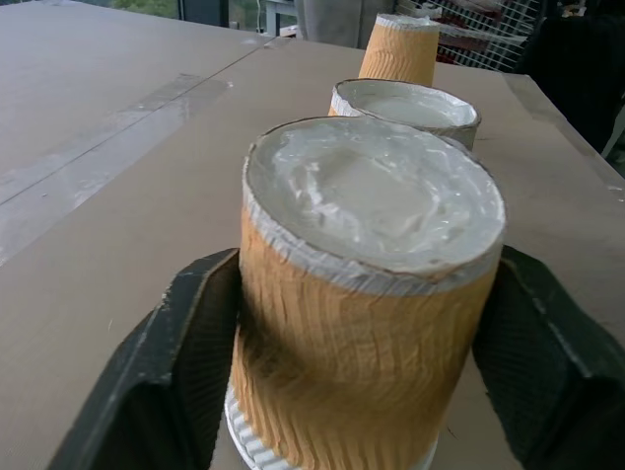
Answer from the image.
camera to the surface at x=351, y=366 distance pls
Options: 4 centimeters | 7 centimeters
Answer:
7 centimeters
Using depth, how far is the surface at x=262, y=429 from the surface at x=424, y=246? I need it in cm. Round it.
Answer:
6 centimeters
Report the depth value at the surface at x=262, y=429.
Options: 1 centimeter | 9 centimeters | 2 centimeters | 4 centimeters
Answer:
9 centimeters
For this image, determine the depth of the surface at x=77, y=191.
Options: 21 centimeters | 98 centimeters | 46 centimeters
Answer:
21 centimeters
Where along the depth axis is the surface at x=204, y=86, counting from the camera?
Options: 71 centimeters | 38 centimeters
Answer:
38 centimeters
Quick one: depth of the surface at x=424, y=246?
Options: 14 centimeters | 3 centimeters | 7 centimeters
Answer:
7 centimeters
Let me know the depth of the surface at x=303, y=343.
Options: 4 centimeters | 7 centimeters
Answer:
7 centimeters
